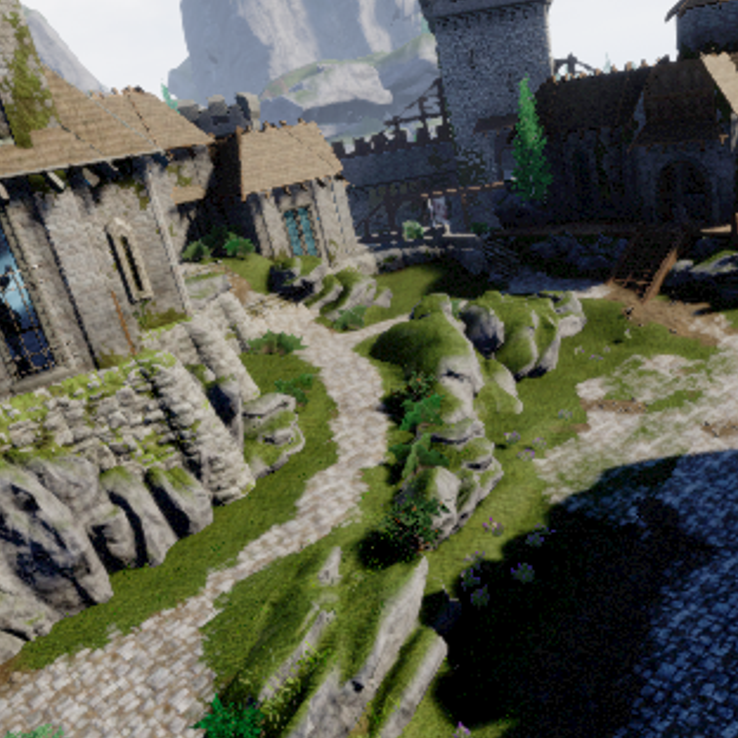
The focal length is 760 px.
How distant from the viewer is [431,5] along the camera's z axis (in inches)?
2629

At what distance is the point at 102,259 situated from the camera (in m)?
24.0

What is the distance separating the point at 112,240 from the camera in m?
27.0

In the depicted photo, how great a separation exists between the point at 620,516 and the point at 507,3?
184 feet

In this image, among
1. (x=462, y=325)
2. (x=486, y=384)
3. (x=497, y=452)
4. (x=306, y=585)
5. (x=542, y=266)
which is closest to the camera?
(x=306, y=585)

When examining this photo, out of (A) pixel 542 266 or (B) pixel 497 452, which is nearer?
(B) pixel 497 452

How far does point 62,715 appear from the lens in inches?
713

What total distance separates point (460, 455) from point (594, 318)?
17225mm

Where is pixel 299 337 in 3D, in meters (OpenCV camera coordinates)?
(-3.29, -1.57, 40.36)

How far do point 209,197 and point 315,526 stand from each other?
29.9m

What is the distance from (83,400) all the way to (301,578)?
8.60m

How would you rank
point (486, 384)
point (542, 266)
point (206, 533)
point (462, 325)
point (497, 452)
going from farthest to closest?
point (542, 266) → point (462, 325) → point (486, 384) → point (497, 452) → point (206, 533)

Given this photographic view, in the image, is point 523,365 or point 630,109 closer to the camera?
point 523,365

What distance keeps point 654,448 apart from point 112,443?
59.9 feet

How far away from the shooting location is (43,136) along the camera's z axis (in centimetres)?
2280

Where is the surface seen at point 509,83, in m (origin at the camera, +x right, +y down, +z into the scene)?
(13.03, -25.50, 68.28)

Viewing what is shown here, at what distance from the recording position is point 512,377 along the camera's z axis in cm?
3445

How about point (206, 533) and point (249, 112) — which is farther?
point (249, 112)

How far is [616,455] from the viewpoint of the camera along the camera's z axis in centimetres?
2690

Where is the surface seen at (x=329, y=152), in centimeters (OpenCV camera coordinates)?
(-220, -1460, 5350)

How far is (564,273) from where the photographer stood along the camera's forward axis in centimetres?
4567

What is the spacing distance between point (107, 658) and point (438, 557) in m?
8.94

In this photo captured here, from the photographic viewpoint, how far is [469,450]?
84.8ft
